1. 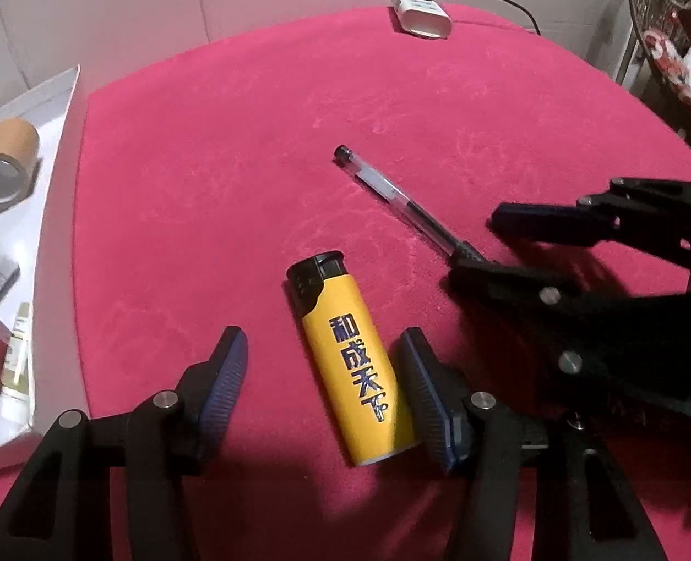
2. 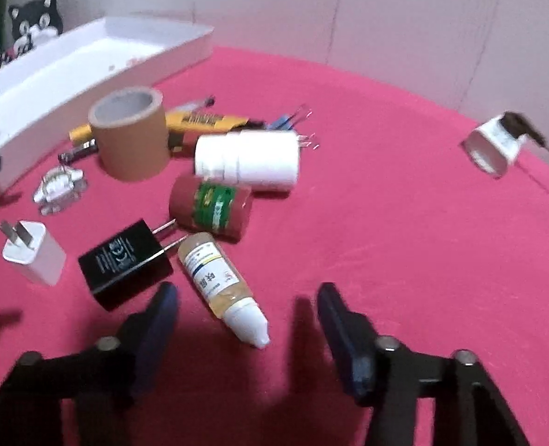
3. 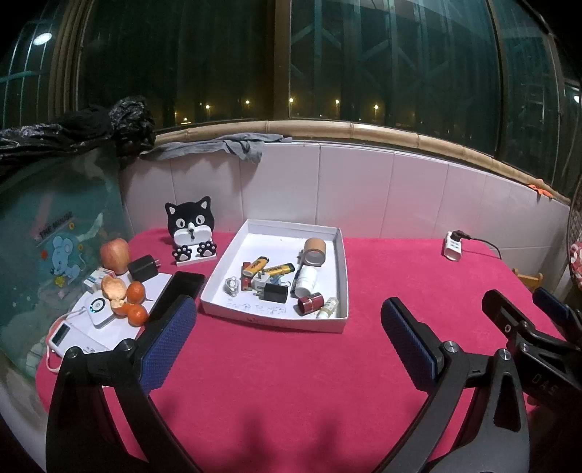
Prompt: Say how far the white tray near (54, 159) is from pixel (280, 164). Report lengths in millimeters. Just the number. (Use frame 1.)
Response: 128

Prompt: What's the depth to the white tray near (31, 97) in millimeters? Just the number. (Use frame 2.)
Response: 236

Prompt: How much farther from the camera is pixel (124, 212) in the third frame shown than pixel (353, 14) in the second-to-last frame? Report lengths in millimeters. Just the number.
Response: 326

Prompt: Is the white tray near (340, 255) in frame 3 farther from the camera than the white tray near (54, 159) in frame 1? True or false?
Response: True.

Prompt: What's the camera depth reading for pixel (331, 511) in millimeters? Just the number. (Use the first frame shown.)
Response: 95

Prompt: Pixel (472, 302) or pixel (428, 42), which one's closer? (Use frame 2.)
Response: pixel (472, 302)

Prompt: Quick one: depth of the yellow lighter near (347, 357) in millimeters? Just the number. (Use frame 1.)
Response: 105

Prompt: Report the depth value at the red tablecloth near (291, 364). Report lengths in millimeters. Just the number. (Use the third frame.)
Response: 294

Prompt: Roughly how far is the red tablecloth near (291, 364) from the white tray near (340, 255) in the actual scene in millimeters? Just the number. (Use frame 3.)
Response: 283

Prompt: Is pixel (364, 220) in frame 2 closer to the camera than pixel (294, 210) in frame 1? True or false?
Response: False.

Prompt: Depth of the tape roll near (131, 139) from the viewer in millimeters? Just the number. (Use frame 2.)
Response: 152

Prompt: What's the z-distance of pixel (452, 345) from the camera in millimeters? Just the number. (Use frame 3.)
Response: 62

